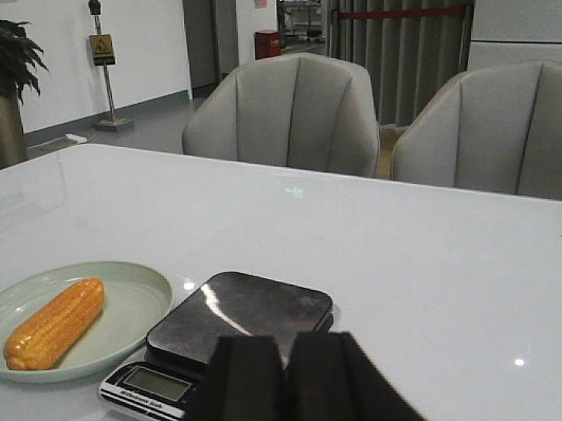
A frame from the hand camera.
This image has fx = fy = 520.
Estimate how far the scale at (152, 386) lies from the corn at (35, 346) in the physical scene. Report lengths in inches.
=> about 4.5 inches
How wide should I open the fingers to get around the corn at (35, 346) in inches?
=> about 1.7 inches
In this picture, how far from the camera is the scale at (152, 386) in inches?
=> about 16.8 inches
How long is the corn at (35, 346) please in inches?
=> about 4.9 inches
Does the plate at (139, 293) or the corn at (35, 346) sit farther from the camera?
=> the plate
